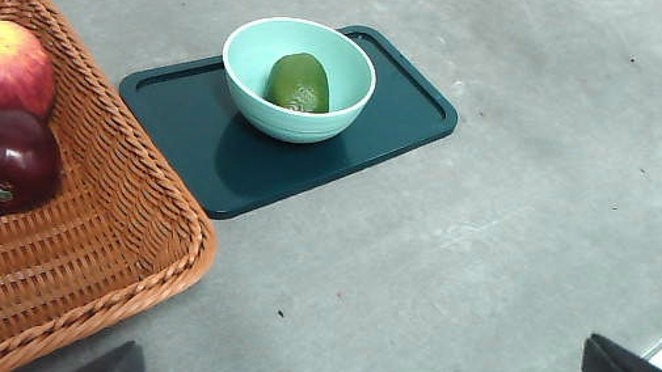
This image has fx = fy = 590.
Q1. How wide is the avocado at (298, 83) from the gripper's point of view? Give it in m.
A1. 0.047

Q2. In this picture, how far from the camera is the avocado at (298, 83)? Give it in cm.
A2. 47.0

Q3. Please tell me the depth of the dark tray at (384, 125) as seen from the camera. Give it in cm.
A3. 53.3

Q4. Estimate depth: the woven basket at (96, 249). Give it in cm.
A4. 38.1

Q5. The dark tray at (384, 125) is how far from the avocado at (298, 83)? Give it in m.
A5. 0.098

